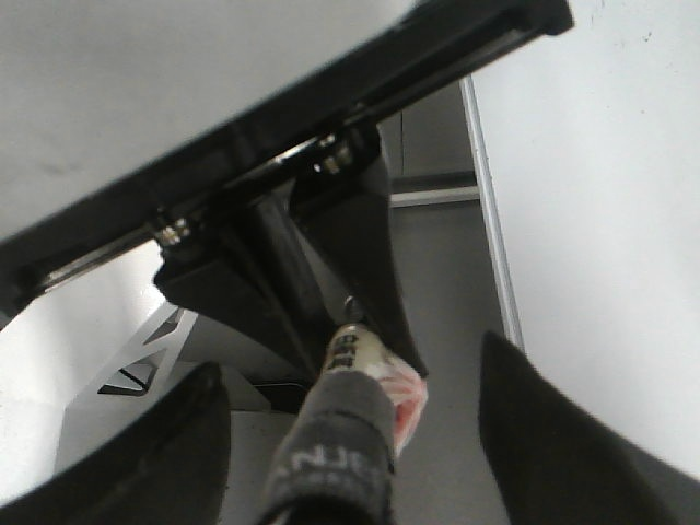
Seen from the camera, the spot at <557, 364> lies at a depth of 16 inches.
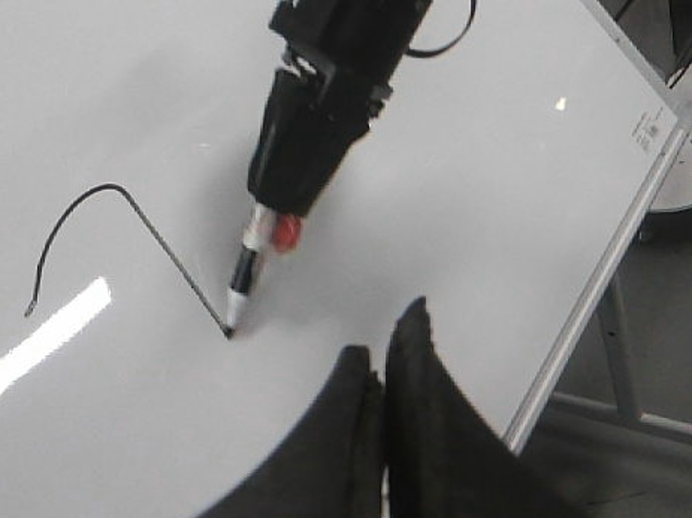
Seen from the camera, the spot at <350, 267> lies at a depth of 20 inches.
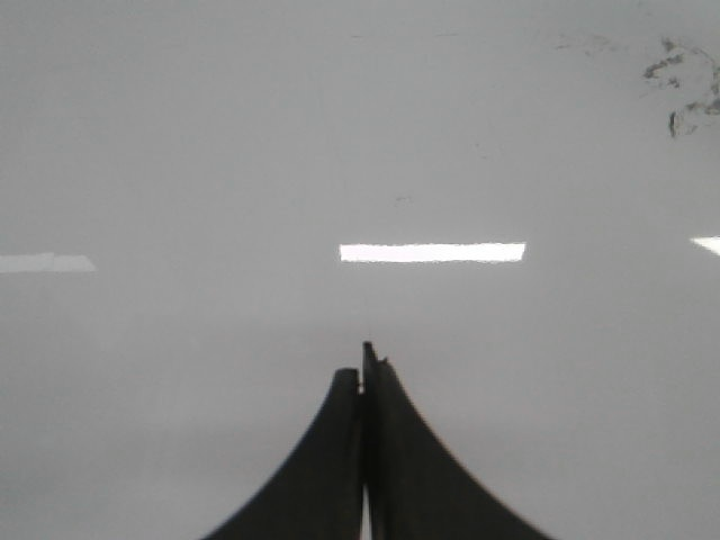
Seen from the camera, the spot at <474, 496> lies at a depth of 3 inches.
